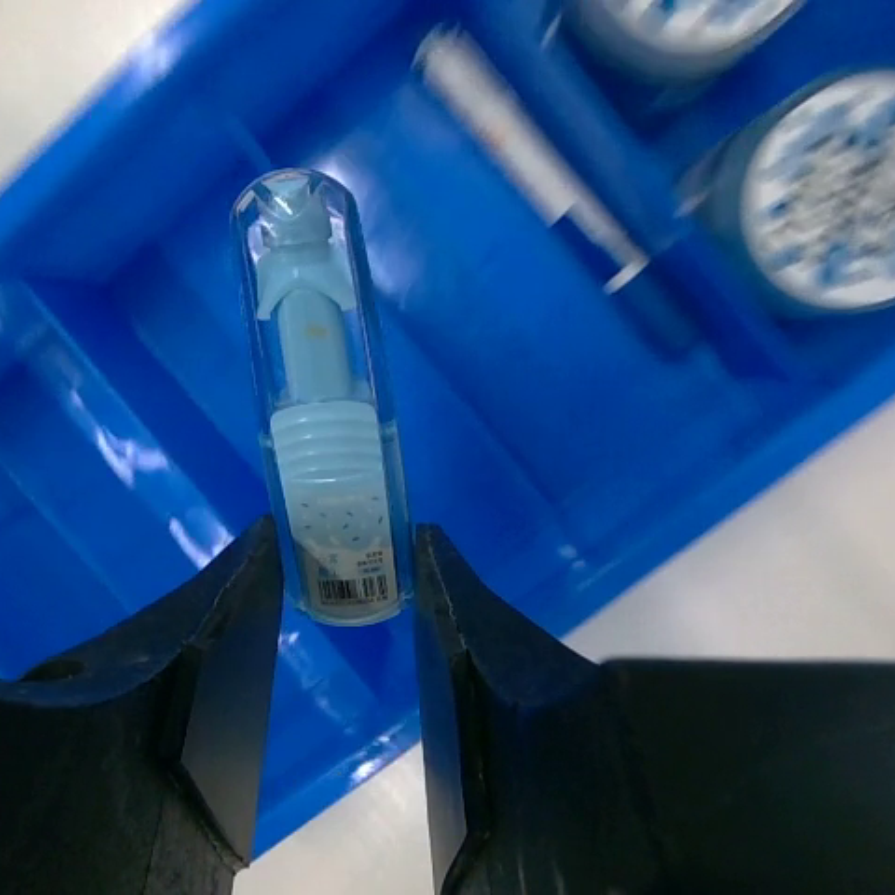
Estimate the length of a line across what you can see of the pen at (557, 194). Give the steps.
Real size: about 13.9 cm
Opposite edges: (429, 36), (683, 350)
Apparent size = sqrt((683 - 429)^2 + (350 - 36)^2) = 404 px
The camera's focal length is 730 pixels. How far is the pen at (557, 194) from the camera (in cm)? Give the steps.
Depth = focal length * real size / apparent size = 730 * 13.9 / 404 = 25.1 cm
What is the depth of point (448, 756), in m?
0.08
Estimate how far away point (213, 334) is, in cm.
28.1
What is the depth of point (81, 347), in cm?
23.2
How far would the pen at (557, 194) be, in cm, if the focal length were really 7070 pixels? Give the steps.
Depth = focal length * real size / apparent size = 7070 * 13.9 / 404 = 243.2 cm
